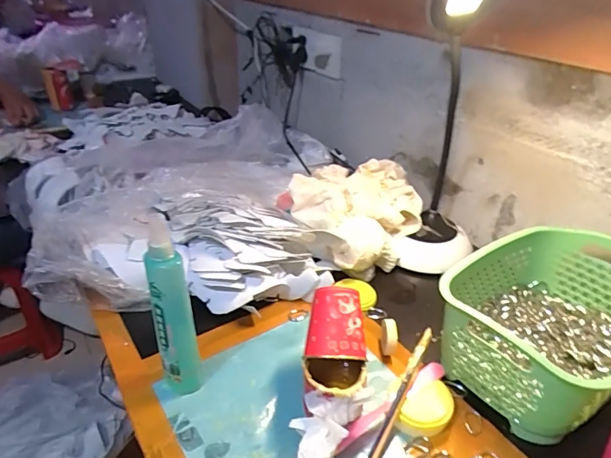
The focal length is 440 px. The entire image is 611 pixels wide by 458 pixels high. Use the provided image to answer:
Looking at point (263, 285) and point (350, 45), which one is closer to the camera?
point (263, 285)

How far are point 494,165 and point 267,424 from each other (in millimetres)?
514

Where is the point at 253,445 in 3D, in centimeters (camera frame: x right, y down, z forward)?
(-5.4, 22.4, 45.8)

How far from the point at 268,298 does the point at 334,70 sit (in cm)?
51.8

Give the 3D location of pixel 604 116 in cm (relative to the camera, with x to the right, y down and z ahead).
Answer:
(36.4, -13.7, 53.8)

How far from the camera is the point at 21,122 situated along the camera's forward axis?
106.0cm

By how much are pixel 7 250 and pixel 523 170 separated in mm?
1148

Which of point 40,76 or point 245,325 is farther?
point 40,76

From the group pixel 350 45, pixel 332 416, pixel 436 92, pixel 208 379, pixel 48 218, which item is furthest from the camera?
pixel 350 45

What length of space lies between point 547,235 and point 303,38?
1.958 feet

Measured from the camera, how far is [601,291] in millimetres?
589

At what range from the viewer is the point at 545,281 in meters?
0.632

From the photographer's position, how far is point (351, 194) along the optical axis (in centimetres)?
68.6

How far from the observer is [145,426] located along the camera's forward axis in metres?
0.467

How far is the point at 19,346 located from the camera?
1.297 meters

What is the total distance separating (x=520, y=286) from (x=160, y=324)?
1.612 feet

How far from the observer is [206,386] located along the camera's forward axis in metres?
0.514

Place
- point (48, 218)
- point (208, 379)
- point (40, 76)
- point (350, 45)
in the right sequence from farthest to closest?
point (40, 76) → point (350, 45) → point (48, 218) → point (208, 379)

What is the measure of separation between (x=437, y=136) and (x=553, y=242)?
10.50 inches

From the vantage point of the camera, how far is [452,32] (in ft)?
1.595

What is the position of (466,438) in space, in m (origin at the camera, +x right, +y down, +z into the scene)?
(0.173, 0.225, 0.474)

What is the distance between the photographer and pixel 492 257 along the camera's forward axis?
57.1 centimetres
